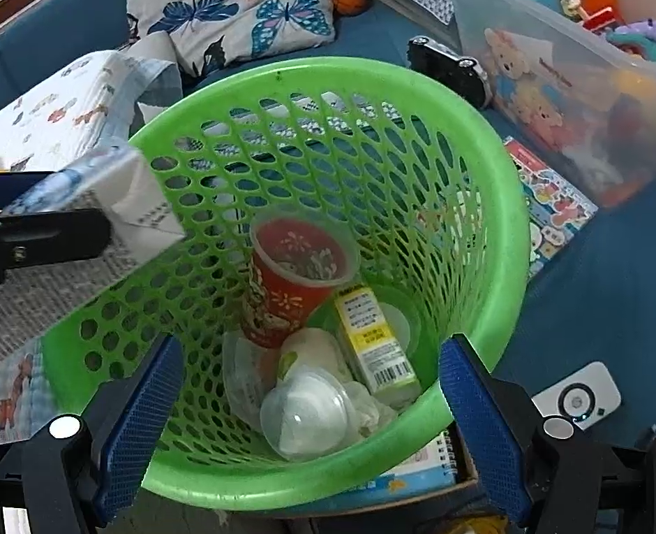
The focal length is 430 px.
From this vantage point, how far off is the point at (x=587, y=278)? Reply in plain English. Seen from the camera, the point at (x=587, y=278) lies at a depth of 44.6 centimetres.
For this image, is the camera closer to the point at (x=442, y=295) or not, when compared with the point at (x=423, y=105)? no
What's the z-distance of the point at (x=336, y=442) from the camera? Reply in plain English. The distance from the camera to the point at (x=336, y=442) comes out to 25.8 centimetres.
